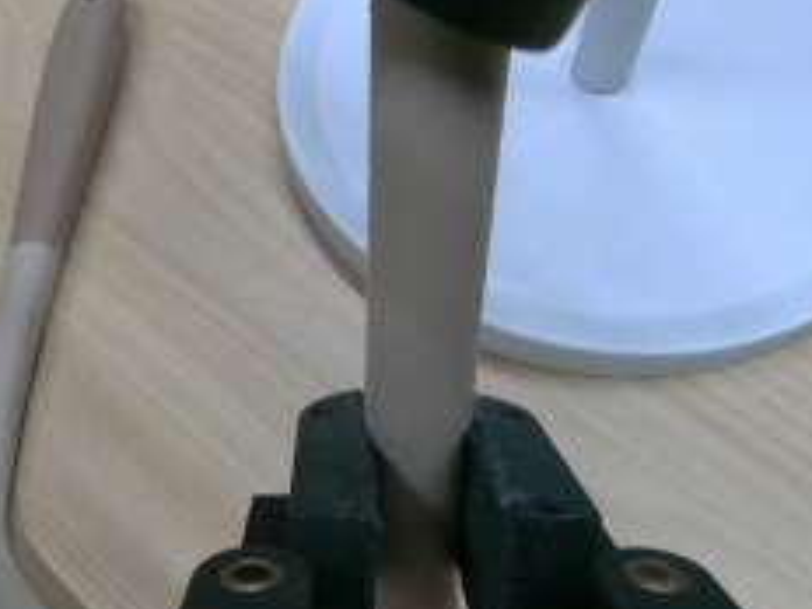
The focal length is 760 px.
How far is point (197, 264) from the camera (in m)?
0.233
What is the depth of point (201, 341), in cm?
22.2
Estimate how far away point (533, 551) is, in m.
0.076
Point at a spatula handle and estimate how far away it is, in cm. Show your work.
Position in the image: (428, 253)
Edges: (369, 342), (474, 344)
Apparent size = √((474 − 369)² + (344 − 342)²) = 105 px
Physical size ≈ 1.2 cm
Distance from the camera = focal length × physical size ÷ apparent size = 760 × 1.2 ÷ 105 = 8.7 cm
